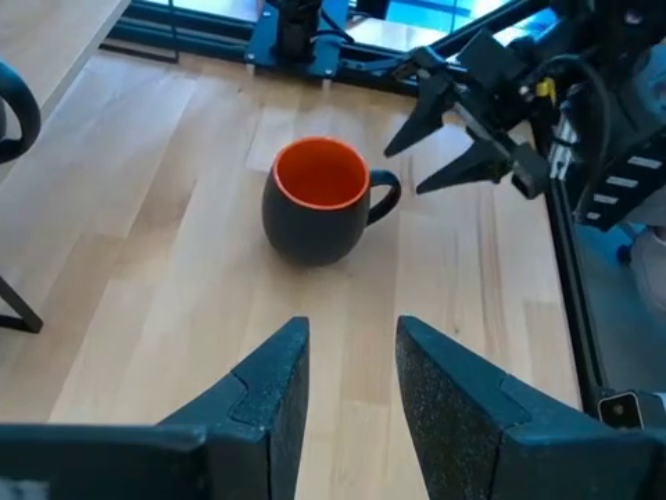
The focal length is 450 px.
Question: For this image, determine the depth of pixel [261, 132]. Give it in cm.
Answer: Its depth is about 56 cm.

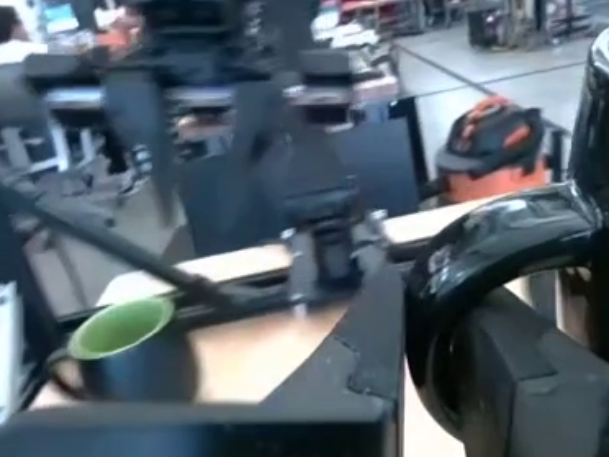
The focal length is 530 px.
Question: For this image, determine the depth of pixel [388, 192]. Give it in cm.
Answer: Its depth is about 196 cm.

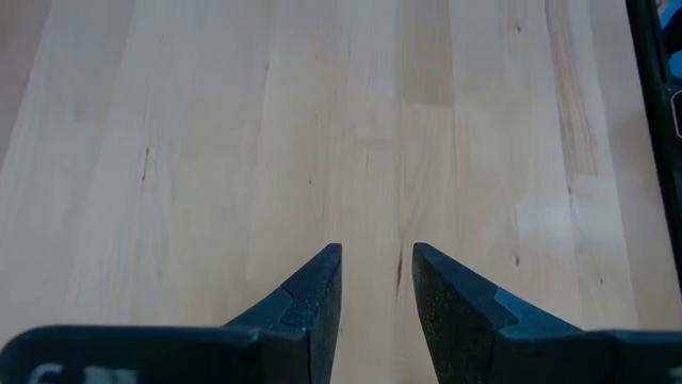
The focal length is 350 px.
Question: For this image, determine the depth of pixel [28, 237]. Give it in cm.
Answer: Its depth is about 18 cm.

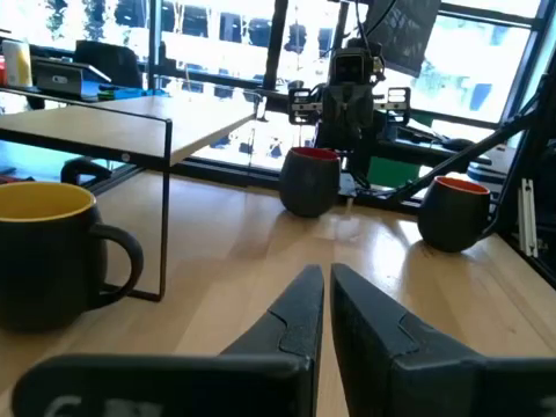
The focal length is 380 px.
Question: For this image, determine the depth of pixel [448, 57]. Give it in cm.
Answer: Its depth is about 344 cm.

